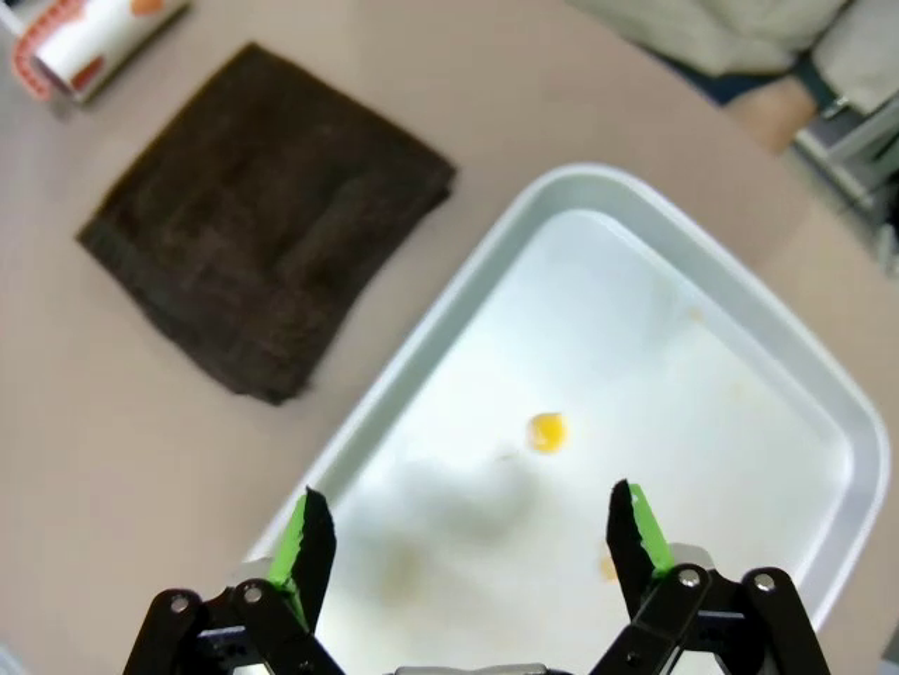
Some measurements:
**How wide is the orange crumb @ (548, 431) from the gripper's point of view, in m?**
0.021 m

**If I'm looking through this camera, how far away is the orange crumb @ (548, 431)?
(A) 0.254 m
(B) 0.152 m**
A

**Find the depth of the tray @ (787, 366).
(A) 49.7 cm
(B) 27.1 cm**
B

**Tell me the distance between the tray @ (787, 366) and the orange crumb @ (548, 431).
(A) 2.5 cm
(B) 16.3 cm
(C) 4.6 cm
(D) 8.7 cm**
B

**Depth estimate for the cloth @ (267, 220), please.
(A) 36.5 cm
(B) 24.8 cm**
B

